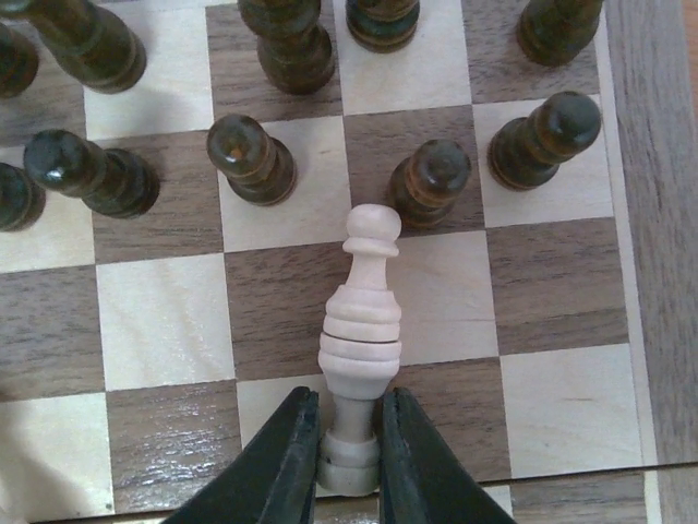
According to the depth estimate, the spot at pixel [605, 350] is 3.9 in from the camera.
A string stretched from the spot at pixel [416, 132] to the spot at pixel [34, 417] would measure 4.4 in.
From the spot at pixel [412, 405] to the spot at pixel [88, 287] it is 3.1 in.
